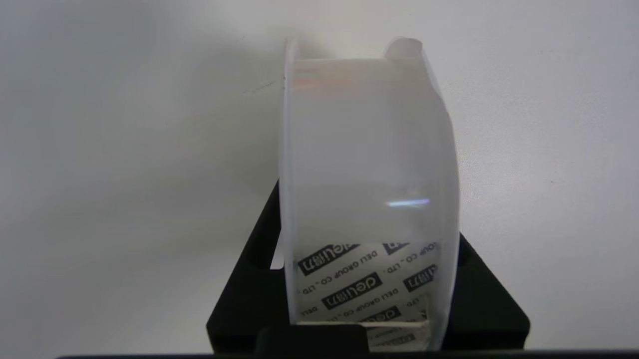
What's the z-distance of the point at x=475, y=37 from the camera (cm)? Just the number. 15.2
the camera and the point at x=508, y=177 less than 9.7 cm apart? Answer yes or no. no
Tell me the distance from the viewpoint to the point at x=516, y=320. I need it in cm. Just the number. 7.1
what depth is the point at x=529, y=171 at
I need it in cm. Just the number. 16.6
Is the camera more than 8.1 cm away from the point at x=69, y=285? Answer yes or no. yes
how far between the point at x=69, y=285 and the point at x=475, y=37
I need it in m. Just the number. 0.255
